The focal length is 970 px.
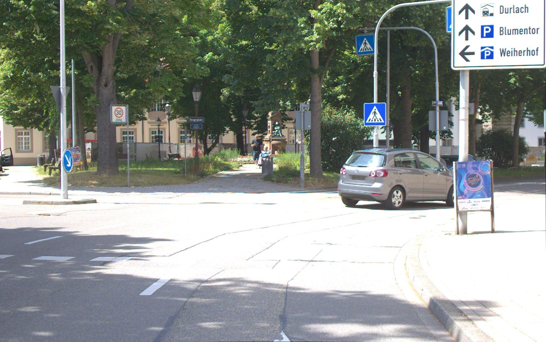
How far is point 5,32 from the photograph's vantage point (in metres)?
35.0

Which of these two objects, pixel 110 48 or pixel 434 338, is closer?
pixel 434 338

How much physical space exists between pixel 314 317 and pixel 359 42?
32.8 metres

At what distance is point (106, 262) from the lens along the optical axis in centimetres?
1343

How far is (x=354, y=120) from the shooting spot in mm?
47172

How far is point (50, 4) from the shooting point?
1352 inches

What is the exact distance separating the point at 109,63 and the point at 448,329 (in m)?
31.2

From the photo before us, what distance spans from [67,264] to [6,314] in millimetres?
3931

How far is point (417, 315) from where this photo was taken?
9.32m

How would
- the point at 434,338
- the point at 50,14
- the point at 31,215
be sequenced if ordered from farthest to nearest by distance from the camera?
the point at 50,14, the point at 31,215, the point at 434,338

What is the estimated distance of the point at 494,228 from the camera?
59.7ft

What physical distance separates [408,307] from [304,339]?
6.37 feet

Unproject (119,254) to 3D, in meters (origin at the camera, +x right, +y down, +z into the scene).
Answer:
(-2.24, 1.28, 14.37)

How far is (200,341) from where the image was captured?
315 inches

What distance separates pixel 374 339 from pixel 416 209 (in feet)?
57.1

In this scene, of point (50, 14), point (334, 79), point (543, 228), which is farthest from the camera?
point (334, 79)

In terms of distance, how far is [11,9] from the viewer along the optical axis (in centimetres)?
3574

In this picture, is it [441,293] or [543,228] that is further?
[543,228]

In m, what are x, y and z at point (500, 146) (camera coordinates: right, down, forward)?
(16.24, -1.49, 69.15)

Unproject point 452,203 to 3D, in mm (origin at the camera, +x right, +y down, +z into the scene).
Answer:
(5231, 1028, 28046)

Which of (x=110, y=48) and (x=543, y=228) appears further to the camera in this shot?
(x=110, y=48)

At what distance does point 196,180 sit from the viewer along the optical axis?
38239 mm

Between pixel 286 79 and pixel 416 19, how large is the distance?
19.3 feet
